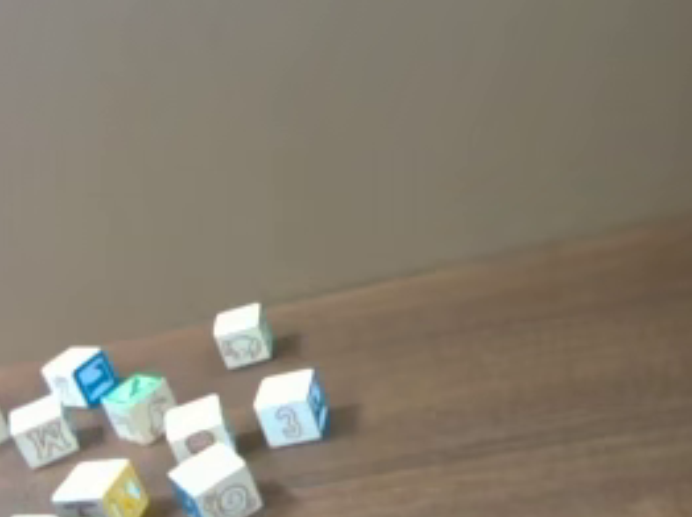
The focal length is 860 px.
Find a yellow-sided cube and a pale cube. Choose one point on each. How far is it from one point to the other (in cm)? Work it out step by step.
Yellow-sided cube: pixel (99, 497), depth: about 41.6 cm
Pale cube: pixel (215, 486), depth: about 40.4 cm
Offset in the image plane: about 6.1 cm
Depth offset = 41.6 - 40.4 = 1.2 cm
Total distance = sqrt(offset in the image plane^2 + depth offset^2) = sqrt(6.1^2 + 1.2^2) = 6.2 cm
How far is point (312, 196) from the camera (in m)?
0.614
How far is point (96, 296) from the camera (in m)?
0.650
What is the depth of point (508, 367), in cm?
48.4
